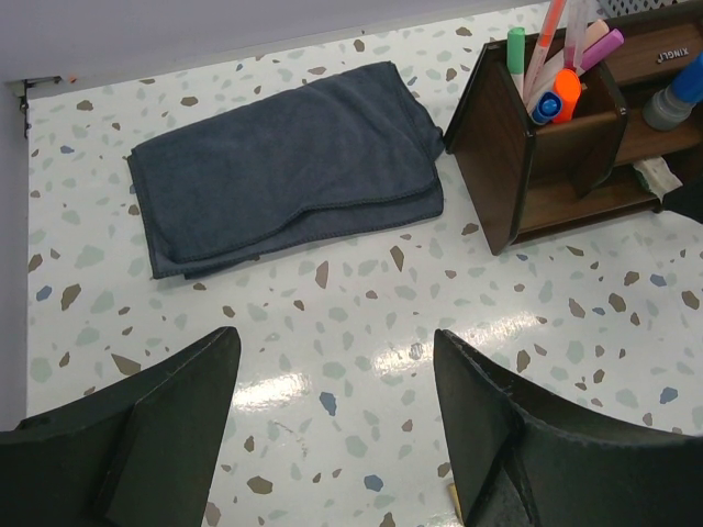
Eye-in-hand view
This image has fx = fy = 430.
Give me the range from the camera to the dark blue cloth. Report lengths in m.
Answer: 0.436 m
How long is the dark blue cloth in m?
Answer: 0.312 m
